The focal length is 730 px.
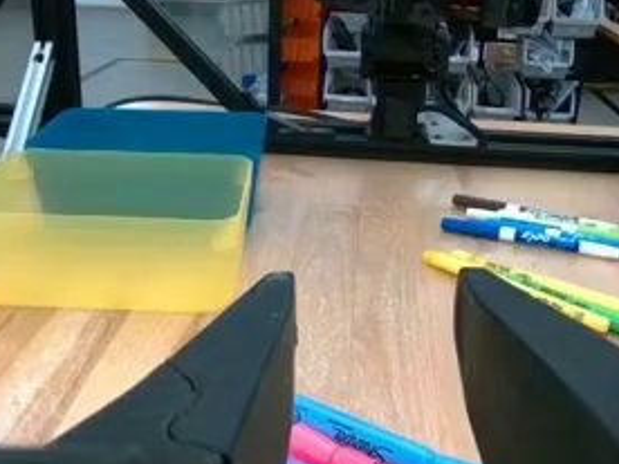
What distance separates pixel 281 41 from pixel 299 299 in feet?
7.48

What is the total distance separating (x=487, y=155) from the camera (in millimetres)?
735

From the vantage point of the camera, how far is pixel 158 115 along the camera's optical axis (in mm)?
651

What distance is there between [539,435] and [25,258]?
411mm

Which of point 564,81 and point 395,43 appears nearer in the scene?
point 395,43

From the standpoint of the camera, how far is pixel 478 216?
0.60 m

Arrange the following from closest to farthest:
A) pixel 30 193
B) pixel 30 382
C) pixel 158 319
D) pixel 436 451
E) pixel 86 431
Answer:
1. pixel 86 431
2. pixel 436 451
3. pixel 30 382
4. pixel 158 319
5. pixel 30 193

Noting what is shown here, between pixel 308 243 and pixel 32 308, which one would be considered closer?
pixel 32 308

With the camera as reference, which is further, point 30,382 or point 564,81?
point 564,81

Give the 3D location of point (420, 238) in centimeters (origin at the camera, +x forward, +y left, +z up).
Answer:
(57.7, -8.7, -0.4)

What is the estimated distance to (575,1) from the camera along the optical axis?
210.2 cm

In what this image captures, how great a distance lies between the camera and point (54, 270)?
44.3 centimetres

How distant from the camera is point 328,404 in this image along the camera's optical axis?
358 millimetres

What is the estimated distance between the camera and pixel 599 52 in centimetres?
230.0

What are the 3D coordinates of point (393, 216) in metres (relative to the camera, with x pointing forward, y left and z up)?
(0.614, -0.070, 0.014)

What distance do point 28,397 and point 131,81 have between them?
3783mm

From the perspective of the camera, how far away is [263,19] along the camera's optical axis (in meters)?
2.65

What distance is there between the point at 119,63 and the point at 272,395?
4128mm

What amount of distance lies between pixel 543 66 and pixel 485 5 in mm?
1748

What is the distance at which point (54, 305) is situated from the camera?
457mm

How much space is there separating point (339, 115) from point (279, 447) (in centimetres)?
80.1

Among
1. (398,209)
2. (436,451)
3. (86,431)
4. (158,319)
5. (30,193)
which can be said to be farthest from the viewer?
(398,209)

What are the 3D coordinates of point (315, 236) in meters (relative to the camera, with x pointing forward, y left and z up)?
(0.576, -0.004, -0.002)
